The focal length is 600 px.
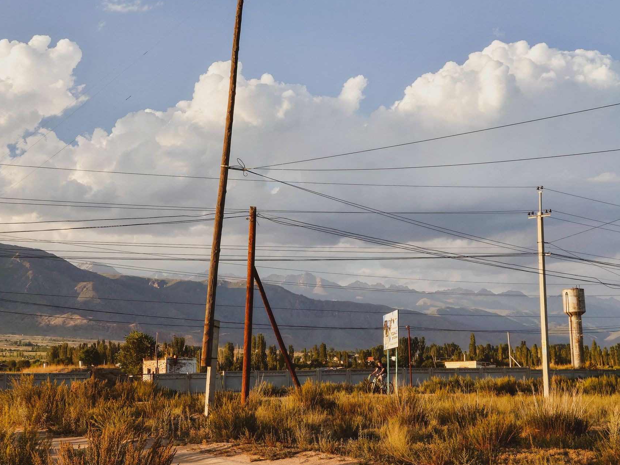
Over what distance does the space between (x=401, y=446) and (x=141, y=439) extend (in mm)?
6208

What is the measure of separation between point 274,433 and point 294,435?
2.00ft

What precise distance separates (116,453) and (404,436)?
7.62m

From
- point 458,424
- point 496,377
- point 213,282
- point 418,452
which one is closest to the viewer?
point 418,452

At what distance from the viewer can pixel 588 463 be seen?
12320 mm

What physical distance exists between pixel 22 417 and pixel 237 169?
42.3ft

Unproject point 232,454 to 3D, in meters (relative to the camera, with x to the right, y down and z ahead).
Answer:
(-1.85, 5.28, 14.49)

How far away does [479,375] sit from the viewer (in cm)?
4808

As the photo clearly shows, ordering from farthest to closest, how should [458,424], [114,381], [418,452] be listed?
[114,381], [458,424], [418,452]

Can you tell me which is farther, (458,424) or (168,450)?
(458,424)

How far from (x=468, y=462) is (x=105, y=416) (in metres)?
9.54

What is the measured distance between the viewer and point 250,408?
1946 centimetres

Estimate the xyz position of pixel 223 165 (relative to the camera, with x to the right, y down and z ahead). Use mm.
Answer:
(-3680, -2827, 25552)

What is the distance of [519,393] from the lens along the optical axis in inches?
815

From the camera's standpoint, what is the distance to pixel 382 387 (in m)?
30.5

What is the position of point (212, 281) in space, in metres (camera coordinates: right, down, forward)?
(-3.76, 1.89, 23.41)

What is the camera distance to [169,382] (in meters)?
37.1

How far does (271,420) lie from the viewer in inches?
671

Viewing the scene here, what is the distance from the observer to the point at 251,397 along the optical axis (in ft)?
68.1

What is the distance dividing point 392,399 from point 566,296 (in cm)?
5353

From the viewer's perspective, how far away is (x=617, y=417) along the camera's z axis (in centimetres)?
1412

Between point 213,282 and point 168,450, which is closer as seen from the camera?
point 168,450

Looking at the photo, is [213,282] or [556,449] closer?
[556,449]
